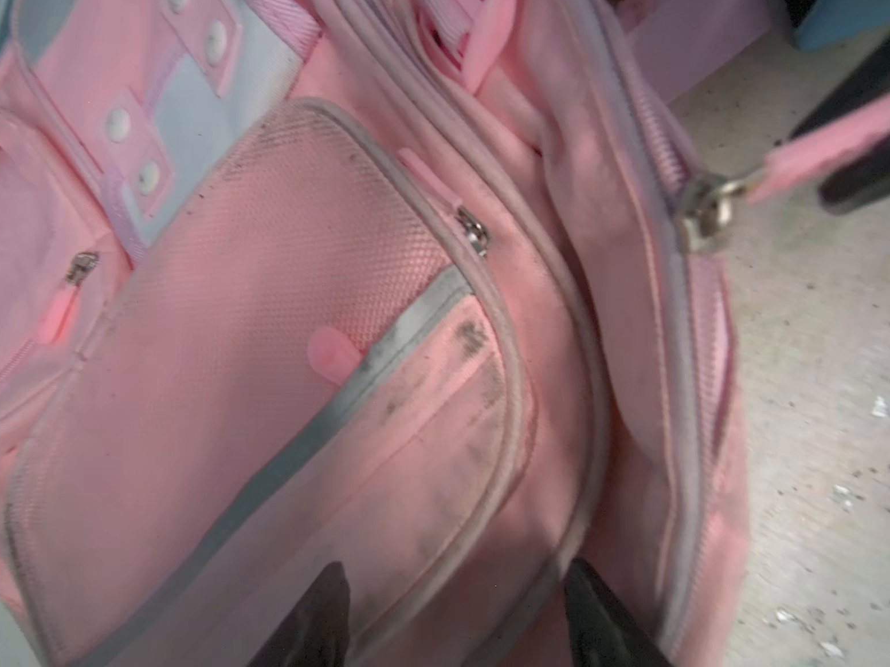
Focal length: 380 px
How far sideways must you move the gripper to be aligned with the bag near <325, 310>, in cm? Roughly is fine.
Left by 4 centimeters.
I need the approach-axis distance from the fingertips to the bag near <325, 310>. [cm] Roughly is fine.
~5 centimeters.
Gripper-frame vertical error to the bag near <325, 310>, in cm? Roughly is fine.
Up by 5 centimeters.
